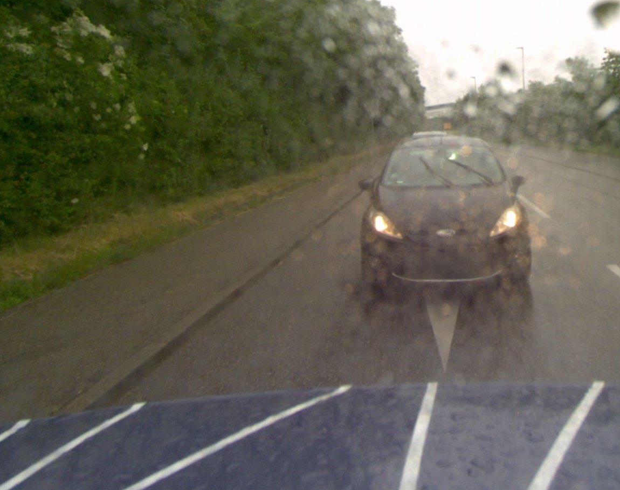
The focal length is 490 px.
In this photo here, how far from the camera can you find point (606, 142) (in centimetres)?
2864

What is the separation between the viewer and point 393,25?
38.1m

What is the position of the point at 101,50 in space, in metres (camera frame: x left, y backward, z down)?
(3.15, -8.25, -3.07)

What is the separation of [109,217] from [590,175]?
13.0 meters

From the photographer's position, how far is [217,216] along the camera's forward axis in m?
10.6

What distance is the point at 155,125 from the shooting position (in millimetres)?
10157

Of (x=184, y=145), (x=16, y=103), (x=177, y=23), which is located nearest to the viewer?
(x=16, y=103)

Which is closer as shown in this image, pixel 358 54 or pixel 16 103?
pixel 16 103

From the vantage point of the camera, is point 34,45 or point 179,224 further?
point 179,224

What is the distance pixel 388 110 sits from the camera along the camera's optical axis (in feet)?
147

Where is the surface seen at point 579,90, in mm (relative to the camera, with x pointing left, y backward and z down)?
(-20025, -31906, -11048)

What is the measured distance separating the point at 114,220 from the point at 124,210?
273 millimetres

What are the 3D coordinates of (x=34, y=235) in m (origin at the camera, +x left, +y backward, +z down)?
(3.40, -7.57, -0.24)

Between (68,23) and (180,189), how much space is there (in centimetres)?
362

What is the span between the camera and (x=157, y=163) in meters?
10.5

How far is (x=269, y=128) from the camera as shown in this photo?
15.9 m

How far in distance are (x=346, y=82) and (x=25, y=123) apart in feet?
77.4

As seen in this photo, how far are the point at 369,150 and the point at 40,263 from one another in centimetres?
2852

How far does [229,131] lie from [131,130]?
4709mm

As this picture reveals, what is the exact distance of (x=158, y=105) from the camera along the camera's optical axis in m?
9.80

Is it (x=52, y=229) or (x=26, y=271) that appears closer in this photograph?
(x=26, y=271)

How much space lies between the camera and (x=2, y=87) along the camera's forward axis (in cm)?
674

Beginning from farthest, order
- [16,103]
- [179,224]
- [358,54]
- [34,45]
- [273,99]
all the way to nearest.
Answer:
[358,54]
[273,99]
[179,224]
[34,45]
[16,103]
